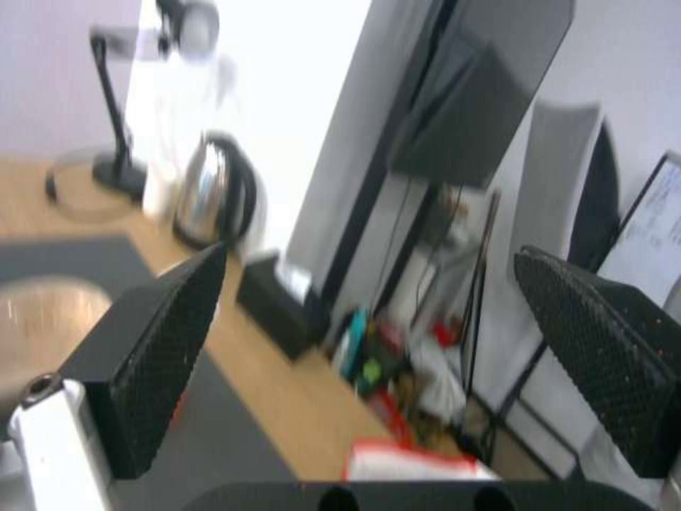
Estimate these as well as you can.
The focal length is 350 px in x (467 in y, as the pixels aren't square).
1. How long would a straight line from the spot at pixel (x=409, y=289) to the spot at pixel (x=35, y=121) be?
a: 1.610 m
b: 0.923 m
a
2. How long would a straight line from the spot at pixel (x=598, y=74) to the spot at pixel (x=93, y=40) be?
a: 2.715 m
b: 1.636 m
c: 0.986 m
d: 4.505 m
a
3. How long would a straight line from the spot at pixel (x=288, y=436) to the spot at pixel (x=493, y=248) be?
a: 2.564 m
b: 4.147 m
a
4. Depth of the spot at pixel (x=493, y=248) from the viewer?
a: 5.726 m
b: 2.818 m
b
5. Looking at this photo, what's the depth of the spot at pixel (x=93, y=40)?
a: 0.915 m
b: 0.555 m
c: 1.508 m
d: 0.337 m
a
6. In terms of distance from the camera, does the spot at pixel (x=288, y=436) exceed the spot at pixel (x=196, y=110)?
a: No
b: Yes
a
